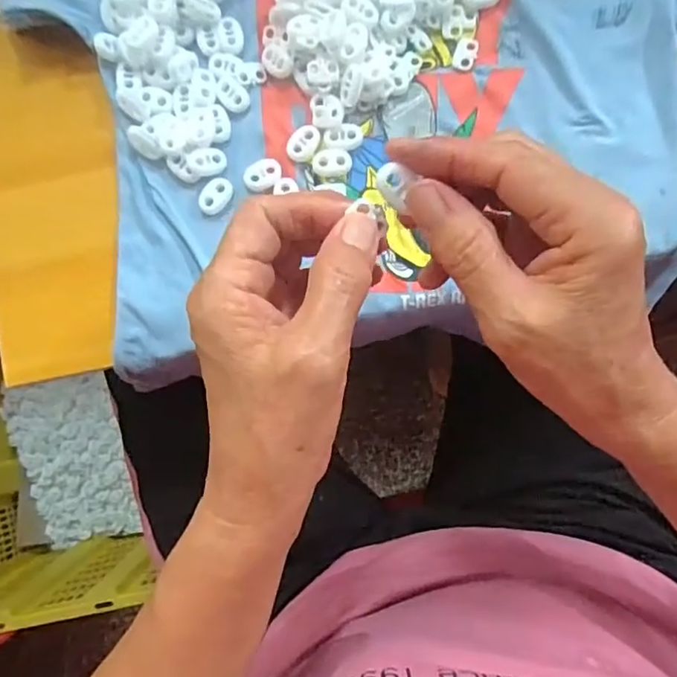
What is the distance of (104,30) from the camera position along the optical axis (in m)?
0.338

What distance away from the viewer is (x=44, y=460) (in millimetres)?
818

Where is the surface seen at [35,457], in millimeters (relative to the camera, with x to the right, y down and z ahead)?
(-437, 172, 818)

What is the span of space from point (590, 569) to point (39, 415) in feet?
2.454

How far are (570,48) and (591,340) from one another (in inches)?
8.51

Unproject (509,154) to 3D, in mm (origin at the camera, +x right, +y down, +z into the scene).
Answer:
(60, -65, 200)

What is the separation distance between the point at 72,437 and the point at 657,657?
76.3 cm

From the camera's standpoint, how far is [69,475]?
823mm

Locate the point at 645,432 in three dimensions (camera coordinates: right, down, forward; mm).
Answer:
(119, 36, 219)

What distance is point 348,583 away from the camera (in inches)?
14.69

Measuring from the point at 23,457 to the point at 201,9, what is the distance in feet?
2.333

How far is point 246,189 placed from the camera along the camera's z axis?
0.332 m

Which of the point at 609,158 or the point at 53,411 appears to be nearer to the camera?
the point at 609,158

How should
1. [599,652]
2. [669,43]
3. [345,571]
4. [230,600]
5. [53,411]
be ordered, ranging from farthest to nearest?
[53,411]
[345,571]
[669,43]
[599,652]
[230,600]

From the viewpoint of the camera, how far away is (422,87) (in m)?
0.336

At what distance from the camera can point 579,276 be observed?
0.652 feet

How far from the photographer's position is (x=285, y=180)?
33.3cm

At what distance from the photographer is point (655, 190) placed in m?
0.320

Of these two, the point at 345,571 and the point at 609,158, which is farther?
the point at 345,571

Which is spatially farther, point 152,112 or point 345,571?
point 345,571

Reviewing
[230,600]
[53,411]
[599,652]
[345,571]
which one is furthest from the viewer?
[53,411]

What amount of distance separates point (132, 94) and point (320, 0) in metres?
0.123

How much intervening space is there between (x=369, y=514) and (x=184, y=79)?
1.135ft
